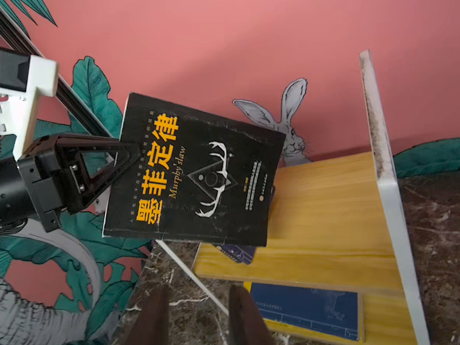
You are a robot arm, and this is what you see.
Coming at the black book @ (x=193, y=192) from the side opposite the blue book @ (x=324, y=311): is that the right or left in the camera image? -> left
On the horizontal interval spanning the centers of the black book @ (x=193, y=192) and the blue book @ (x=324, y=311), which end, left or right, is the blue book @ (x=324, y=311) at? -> right
